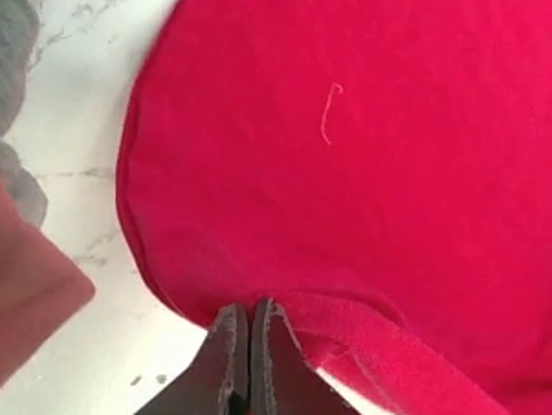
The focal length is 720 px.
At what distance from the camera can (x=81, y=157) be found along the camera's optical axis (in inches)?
10.33

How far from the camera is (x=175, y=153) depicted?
280 millimetres

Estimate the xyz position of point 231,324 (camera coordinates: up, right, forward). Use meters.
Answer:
(-0.020, -0.008, 0.124)

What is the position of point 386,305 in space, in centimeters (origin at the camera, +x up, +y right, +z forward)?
(-4.9, 5.5, 36.0)

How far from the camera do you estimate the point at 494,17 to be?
0.370 m

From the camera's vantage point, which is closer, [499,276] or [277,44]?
[277,44]

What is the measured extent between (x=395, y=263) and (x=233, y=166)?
110 mm

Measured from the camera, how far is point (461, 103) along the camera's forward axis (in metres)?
0.368

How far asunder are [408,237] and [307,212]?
2.62 inches

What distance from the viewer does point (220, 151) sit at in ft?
0.958

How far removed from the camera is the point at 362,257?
34.9 centimetres

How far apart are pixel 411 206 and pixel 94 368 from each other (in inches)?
6.79

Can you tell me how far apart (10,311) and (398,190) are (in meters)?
0.253

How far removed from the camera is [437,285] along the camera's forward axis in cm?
38.4

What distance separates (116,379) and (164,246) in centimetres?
5.9

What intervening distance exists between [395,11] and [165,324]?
0.570 ft

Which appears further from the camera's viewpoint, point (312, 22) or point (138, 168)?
point (312, 22)

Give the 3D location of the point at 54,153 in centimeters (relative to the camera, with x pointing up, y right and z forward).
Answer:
(1.9, -8.0, 25.6)

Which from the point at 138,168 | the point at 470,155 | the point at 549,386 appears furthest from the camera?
the point at 549,386

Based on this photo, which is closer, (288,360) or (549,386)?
(288,360)

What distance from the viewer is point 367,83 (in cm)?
33.0

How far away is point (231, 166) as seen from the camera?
29.6cm

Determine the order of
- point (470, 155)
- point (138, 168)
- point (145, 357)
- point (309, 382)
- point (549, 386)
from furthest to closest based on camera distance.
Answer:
1. point (549, 386)
2. point (470, 155)
3. point (145, 357)
4. point (138, 168)
5. point (309, 382)
